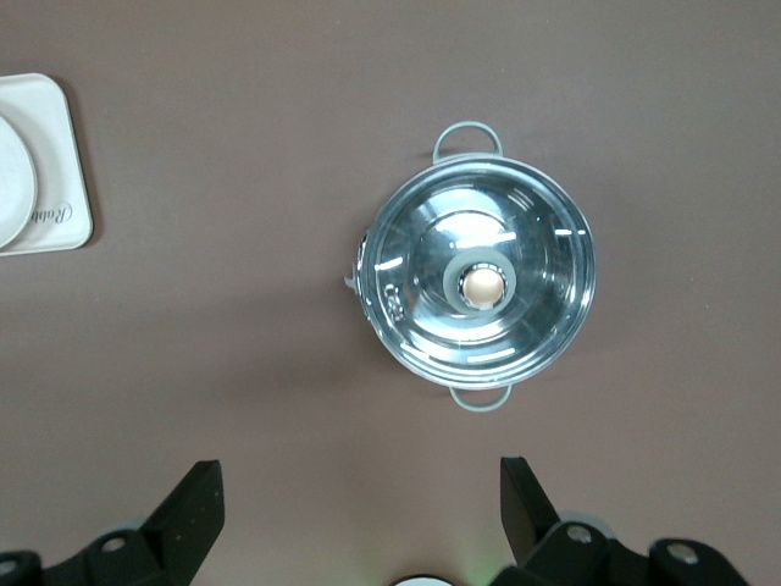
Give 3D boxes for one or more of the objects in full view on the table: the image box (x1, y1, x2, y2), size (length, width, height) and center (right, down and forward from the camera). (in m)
- pot with glass lid: [347, 121, 596, 411]; [0.282, 0.257, 0.189]; [0.101, -0.002, 0.520] m

